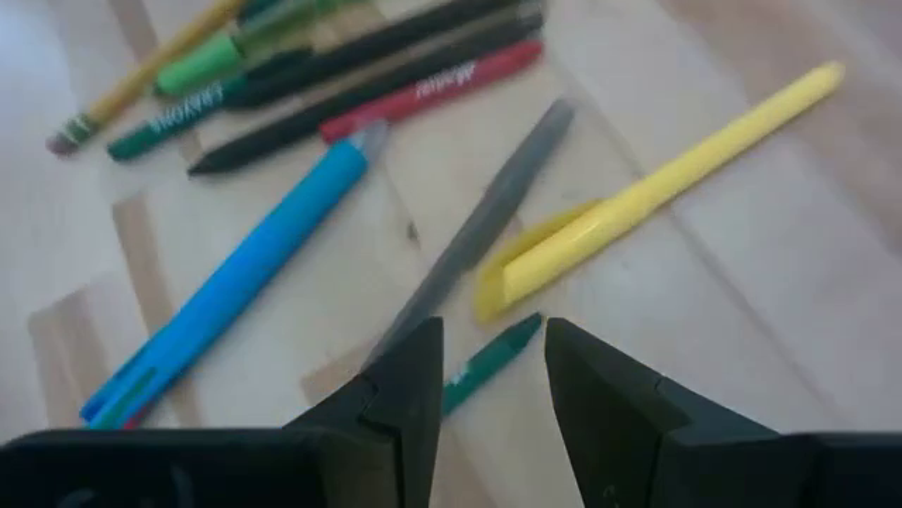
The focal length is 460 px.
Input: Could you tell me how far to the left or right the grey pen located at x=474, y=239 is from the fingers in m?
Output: left 0.004 m
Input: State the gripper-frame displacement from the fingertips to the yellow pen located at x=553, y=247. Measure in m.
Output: right 0.019 m / up 0.009 m / forward 0.035 m
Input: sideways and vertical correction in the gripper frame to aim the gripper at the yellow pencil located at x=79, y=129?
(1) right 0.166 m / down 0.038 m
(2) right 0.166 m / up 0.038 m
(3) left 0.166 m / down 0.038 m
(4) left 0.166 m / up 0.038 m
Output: 4
